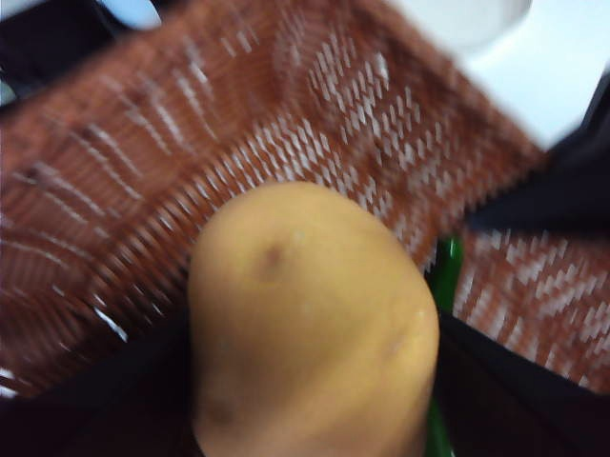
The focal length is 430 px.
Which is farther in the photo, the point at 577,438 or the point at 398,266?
the point at 398,266

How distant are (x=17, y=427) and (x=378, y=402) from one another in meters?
0.062

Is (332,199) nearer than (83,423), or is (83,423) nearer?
(83,423)

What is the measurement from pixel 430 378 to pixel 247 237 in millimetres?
51

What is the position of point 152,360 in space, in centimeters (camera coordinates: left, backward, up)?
(3.7, -9.9, -3.0)

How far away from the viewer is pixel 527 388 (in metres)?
0.085

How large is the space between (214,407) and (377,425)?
3.4cm

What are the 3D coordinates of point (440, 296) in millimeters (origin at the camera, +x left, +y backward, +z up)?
(-50, -168, -26)

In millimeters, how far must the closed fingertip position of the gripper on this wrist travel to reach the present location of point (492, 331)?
150

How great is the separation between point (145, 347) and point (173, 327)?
12 millimetres

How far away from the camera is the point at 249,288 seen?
8.9cm

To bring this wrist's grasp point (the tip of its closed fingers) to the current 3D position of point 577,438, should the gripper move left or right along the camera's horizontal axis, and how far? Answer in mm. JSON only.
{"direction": "right", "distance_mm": 44}

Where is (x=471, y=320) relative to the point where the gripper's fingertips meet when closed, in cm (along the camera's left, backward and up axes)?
(-8.9, -11.1, -2.4)

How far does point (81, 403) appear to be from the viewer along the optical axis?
0.079 meters

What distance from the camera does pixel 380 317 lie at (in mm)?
90

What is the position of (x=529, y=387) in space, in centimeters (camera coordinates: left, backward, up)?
(-4.2, -8.4, -3.1)

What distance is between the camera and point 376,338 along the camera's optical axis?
0.088 metres

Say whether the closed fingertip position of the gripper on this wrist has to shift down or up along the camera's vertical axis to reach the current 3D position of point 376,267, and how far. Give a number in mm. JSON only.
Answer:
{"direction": "up", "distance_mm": 19}

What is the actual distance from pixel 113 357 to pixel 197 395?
0.020m

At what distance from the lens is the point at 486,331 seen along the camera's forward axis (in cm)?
24.1

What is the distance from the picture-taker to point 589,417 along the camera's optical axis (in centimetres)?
6.9

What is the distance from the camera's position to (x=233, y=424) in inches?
3.52

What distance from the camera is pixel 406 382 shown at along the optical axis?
9.0 centimetres
